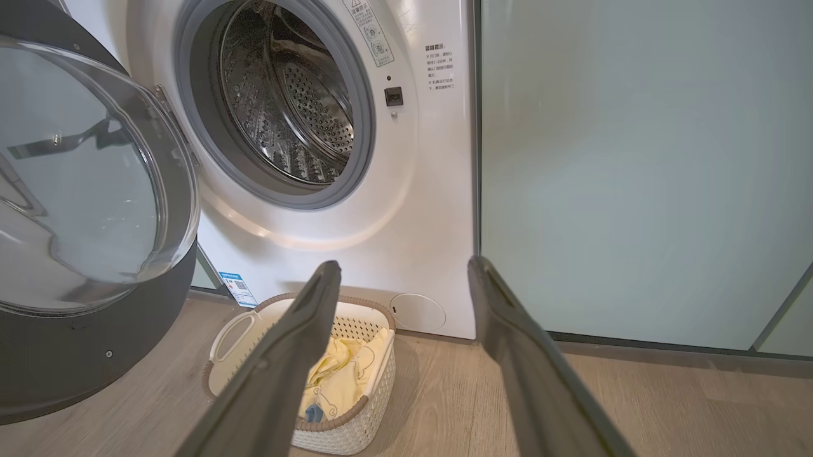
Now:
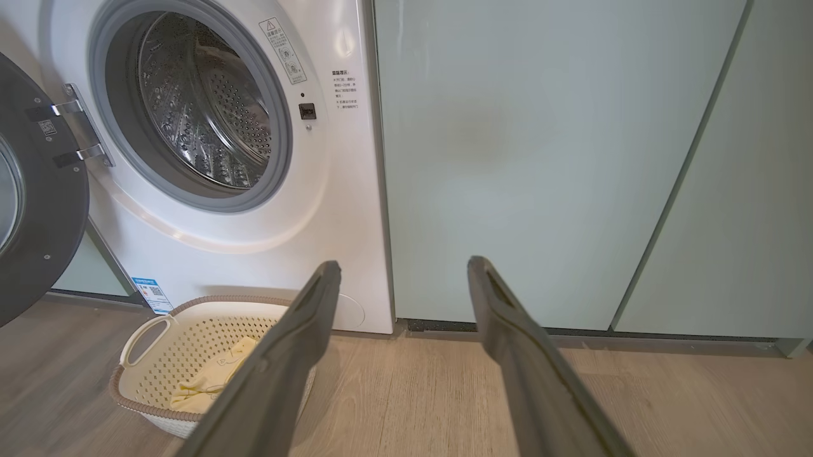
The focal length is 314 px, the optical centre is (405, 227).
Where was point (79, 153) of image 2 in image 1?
[169, 153]
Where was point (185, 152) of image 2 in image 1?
[264, 149]
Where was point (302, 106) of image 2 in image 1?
[388, 91]
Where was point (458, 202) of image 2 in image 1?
[570, 195]
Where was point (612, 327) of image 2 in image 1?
[755, 347]
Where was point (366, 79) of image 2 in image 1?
[465, 52]
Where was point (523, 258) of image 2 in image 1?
[647, 262]
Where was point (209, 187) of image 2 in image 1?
[288, 184]
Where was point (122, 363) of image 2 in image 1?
[211, 358]
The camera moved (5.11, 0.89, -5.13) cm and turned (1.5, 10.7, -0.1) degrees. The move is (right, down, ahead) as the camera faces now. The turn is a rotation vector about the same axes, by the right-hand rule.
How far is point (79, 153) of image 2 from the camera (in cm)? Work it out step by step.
Match in image 1: (169, 153)
Lens distortion: too large to triangulate
Depth ≈ 49.7 cm
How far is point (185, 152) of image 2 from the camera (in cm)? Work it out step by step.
Match in image 1: (264, 149)
Lens distortion: small
With the camera's turn undone = (264, 149) rotated by (-1.5, -10.7, 0.1) degrees = (188, 149)
Disparity in x = 188 − 185 = 3 px, too small to triangulate
Depth ≈ 60.0 cm
